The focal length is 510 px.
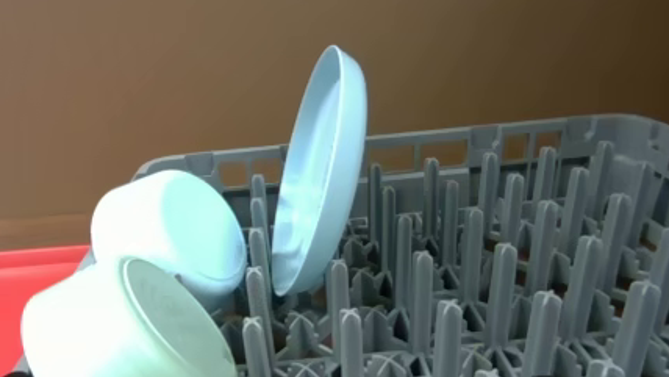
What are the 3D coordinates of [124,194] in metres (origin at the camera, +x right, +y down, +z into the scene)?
(-0.145, 0.004, 0.337)

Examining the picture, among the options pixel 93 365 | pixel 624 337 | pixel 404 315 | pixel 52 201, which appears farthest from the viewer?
pixel 52 201

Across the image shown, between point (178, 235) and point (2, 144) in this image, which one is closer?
point (178, 235)

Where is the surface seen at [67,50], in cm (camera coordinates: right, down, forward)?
(-30.3, -15.7, 55.4)

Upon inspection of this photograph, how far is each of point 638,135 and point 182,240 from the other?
0.440 metres

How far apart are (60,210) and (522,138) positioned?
1.825ft

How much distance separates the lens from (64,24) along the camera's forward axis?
21.41 inches

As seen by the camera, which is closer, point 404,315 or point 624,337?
point 624,337

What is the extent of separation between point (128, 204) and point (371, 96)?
34.8 cm

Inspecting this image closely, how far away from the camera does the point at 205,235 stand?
34.8cm

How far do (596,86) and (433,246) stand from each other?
11.97 inches

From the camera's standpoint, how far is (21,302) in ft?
1.430

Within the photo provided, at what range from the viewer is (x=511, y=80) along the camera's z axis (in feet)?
1.993

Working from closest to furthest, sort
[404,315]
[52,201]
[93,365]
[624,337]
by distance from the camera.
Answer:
[93,365], [624,337], [404,315], [52,201]

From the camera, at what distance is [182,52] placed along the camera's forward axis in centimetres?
56.6

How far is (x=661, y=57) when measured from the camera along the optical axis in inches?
24.02

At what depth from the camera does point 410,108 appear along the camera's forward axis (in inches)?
24.04

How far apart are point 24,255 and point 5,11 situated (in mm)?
273

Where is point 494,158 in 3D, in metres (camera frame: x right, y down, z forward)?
(0.152, -0.028, 0.505)

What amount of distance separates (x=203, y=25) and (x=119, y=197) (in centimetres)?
29.1

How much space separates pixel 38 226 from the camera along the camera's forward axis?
1.938 feet

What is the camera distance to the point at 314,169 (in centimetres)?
39.9

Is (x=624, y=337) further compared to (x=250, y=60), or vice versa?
(x=250, y=60)
